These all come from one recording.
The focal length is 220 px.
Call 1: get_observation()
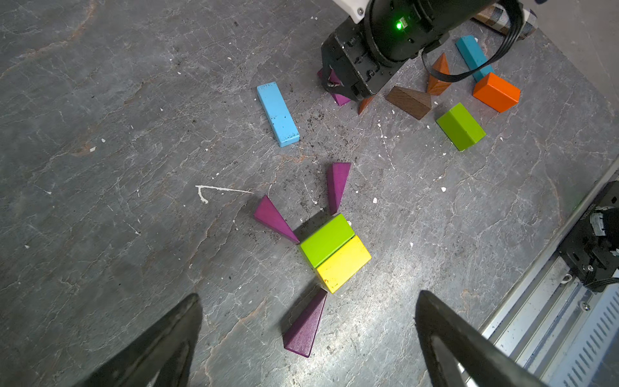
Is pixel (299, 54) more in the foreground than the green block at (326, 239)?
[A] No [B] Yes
A

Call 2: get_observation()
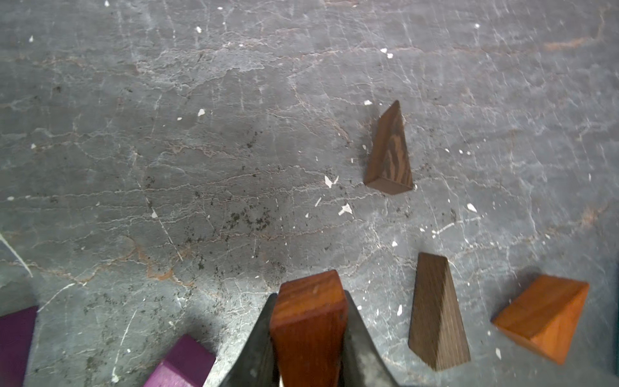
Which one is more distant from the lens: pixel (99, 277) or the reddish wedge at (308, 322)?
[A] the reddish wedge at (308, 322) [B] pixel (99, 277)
B

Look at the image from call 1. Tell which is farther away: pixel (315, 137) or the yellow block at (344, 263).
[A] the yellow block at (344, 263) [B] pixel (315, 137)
B

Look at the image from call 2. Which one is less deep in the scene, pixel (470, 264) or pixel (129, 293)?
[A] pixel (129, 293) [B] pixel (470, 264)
A

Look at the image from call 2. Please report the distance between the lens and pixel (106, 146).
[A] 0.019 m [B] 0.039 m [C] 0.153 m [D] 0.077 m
C

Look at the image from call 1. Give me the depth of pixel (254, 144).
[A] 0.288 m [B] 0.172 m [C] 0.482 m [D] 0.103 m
A

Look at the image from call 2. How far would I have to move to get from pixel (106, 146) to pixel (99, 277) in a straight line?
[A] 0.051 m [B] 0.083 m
B

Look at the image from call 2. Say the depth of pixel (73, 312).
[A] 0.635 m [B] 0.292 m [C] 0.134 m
C

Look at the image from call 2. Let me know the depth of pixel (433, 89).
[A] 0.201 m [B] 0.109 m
A

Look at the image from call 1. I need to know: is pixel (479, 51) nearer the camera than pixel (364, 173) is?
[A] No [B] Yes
A

